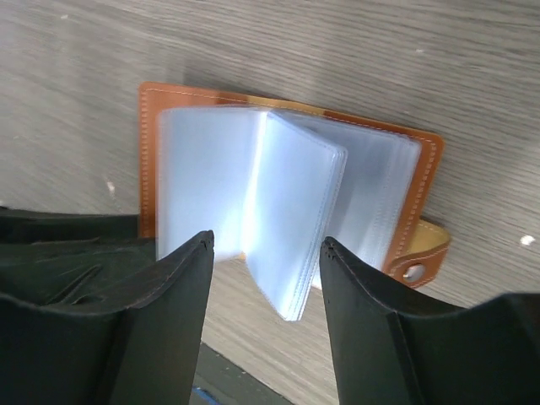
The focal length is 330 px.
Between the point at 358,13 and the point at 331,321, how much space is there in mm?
132

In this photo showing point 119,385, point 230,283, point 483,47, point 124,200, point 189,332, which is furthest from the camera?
point 124,200

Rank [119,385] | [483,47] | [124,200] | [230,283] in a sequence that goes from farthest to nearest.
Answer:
[124,200] → [230,283] → [483,47] → [119,385]

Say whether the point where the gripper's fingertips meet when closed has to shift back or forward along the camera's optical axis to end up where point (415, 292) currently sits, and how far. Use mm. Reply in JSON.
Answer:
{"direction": "back", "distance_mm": 65}

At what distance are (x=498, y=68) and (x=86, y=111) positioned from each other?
26.5 centimetres

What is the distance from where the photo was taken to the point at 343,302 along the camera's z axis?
9.9 centimetres

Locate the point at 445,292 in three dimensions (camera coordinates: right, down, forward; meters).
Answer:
(0.090, 0.046, 0.169)

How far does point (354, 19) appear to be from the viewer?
148 mm

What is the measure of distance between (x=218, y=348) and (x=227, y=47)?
22.7 centimetres

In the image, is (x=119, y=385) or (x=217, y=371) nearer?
(x=119, y=385)

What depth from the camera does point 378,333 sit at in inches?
2.67

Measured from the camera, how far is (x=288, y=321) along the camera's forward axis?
22.7cm

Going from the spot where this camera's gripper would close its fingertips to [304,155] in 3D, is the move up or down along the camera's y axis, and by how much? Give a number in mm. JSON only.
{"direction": "up", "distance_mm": 38}

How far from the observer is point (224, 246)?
0.181 metres

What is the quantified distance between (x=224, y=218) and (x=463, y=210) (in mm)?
116

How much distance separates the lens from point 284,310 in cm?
16.2

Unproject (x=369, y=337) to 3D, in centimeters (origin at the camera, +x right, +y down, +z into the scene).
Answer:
(2.2, 3.0, 7.3)

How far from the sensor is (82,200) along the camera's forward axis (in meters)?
0.295

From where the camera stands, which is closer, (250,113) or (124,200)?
(250,113)

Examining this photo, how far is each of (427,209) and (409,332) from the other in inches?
4.76

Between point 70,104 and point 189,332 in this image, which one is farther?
point 70,104

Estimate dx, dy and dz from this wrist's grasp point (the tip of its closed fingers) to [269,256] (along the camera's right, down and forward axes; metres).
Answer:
(0.002, 0.009, 0.018)

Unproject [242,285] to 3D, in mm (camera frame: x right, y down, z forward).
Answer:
(-20, 60, 236)

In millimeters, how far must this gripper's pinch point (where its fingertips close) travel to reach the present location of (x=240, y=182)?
37

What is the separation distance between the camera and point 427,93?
0.144 meters

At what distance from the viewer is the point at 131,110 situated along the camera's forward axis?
0.232 m

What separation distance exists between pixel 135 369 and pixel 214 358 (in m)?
0.237
